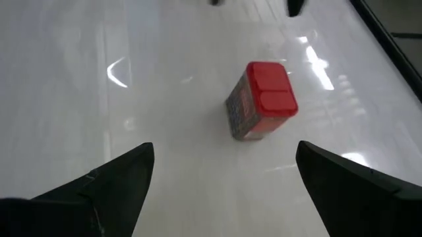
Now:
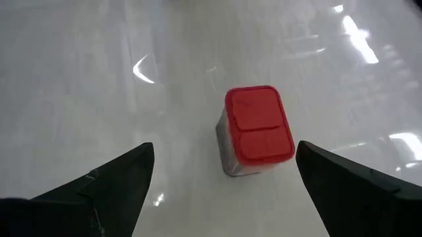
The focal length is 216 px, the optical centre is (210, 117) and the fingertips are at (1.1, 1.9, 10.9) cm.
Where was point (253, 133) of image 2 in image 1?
[268, 93]
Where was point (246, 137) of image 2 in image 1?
[264, 95]
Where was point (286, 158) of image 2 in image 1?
[292, 113]
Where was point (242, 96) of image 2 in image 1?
[260, 66]
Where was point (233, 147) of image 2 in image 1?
[254, 103]
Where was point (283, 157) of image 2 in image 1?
[290, 111]
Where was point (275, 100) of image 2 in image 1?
[283, 73]
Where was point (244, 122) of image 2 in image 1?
[263, 85]
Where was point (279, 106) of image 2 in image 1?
[286, 77]
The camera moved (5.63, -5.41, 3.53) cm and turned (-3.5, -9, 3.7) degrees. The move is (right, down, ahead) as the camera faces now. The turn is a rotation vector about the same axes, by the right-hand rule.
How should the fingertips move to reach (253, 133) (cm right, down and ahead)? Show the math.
Match in image 1: (268, 93)
Lens distortion: small
Corrected for the turn = (268, 93) rotated by (3.5, 9, -3.7) degrees = (305, 73)
Disparity in y = 73 - 133 = -60 px
Pixels from centre = 73 - 117 = -44 px
Depth = (focal length * move down - pixels from centre * move ahead) / disparity = (216 * (-5.41) - (-44) * 3.53) / (-60) = (-1168.56 - (-155.32)) / (-60) = -1013.24 / (-60) = 16.9 cm
Right of the camera = (x - centre x) * depth / focal length = (253 - 210) * 16.9 / 216 = 3.4 cm
Down from the camera = (y - centre y) * depth / focal length = (133 - 117) * 16.9 / 216 = 1.3 cm
Offset = (right, down, depth) - fingertips = (3.4, 1.3, 16.9) - (1.1, 1.9, 10.9) = (2.3, -0.6, 6.0) cm
Between the fingers? no
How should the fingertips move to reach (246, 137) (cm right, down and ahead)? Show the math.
Match in image 1: (264, 95)
Lens distortion: small
Corrected for the turn = (264, 95) rotated by (3.5, 9, -3.7) degrees = (300, 75)
Disparity in y = 75 - 137 = -62 px
Pixels from centre = 75 - 117 = -42 px
Depth = (focal length * move down - pixels from centre * move ahead) / disparity = (216 * (-5.41) - (-42) * 3.53) / (-62) = (-1168.56 - (-148.26)) / (-62) = -1020.3 / (-62) = 16.5 cm
Right of the camera = (x - centre x) * depth / focal length = (246 - 210) * 16.5 / 216 = 2.8 cm
Down from the camera = (y - centre y) * depth / focal length = (137 - 117) * 16.5 / 216 = 1.5 cm
Offset = (right, down, depth) - fingertips = (2.8, 1.5, 16.5) - (1.1, 1.9, 10.9) = (1.7, -0.4, 5.6) cm
Between the fingers? no
